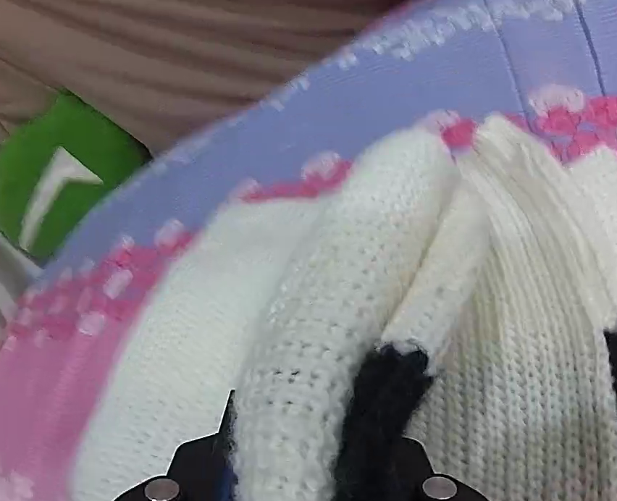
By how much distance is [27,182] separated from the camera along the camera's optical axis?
729 mm

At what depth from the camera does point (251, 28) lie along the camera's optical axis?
0.559m

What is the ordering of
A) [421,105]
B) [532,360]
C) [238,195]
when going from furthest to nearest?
1. [238,195]
2. [421,105]
3. [532,360]

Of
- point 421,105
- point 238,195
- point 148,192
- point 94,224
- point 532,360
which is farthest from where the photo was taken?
point 94,224

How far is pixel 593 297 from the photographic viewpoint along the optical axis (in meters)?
0.143

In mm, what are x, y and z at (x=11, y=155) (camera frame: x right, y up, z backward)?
(-577, 201, -729)

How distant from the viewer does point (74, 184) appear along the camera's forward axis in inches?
28.70

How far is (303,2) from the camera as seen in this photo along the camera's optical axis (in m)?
0.524

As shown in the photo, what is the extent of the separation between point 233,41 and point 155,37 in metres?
0.117

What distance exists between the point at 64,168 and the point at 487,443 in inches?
31.58

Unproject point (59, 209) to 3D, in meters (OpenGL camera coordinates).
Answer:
(-0.461, 0.085, -0.745)

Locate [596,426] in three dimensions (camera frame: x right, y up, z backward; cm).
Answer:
(9.3, -5.3, -11.3)

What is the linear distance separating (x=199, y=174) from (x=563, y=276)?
0.432 meters

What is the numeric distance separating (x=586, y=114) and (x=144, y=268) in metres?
0.441

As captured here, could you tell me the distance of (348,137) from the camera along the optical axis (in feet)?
1.241

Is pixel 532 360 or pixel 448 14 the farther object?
pixel 448 14

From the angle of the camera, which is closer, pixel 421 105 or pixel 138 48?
pixel 421 105

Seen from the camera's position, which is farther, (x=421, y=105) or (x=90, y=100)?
(x=90, y=100)

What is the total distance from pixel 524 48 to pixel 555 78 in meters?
0.056

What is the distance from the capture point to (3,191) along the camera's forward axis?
0.745 m

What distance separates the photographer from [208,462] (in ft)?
0.284

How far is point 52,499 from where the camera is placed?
33.7cm

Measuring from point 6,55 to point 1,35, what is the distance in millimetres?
54
